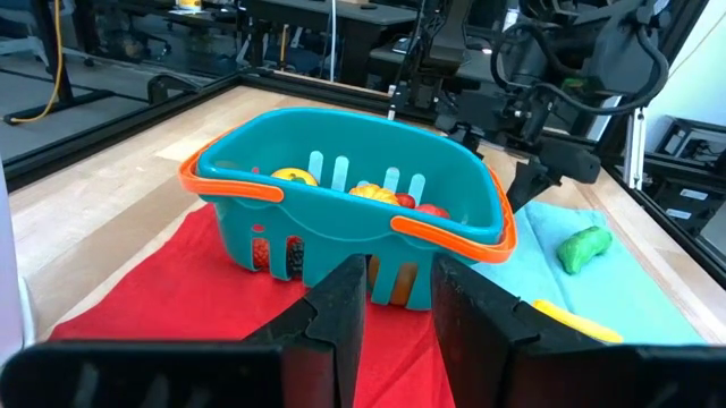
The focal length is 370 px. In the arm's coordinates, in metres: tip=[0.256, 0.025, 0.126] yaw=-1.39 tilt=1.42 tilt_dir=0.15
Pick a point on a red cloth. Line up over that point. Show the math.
Red cloth: at (187, 296)
Going straight down, the gripper lands: below the image
Error right in the image ~ -0.119 m
Error up in the image ~ 0.113 m
Image right, in the arm's axes = (cos(yaw), sin(yaw)) = (cos(-1.39), sin(-1.39)) = (0.180, -0.984)
Image up, in the arm's axes = (-sin(yaw), cos(yaw)) = (0.984, 0.180)
Move = error right * image right + error up * image up = -0.119 * (0.180, -0.984) + 0.113 * (0.984, 0.180) = (0.090, 0.137) m
Goal = tip + move = (0.256, 0.025) + (0.090, 0.137) = (0.346, 0.162) m
Length of the move = sqrt(0.090**2 + 0.137**2) = 0.164 m
Lined up before the move (within 0.02 m)? 0.164 >= 0.02, so no
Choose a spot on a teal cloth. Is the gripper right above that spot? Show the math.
Teal cloth: at (610, 294)
Going straight down, the gripper lands: below the image
Error right in the image ~ 0.254 m
Error up in the image ~ 0.183 m
Image right, in the arm's axes = (cos(yaw), sin(yaw)) = (cos(-1.39), sin(-1.39)) = (0.180, -0.984)
Image up, in the arm's axes = (-sin(yaw), cos(yaw)) = (0.984, 0.180)
Move = error right * image right + error up * image up = 0.254 * (0.180, -0.984) + 0.183 * (0.984, 0.180) = (0.226, -0.217) m
Goal = tip + move = (0.256, 0.025) + (0.226, -0.217) = (0.482, -0.192) m
Length of the move = sqrt(0.226**2 + (-0.217)**2) = 0.313 m
Lined up (within 0.02 m)? 0.313 >= 0.02, so no
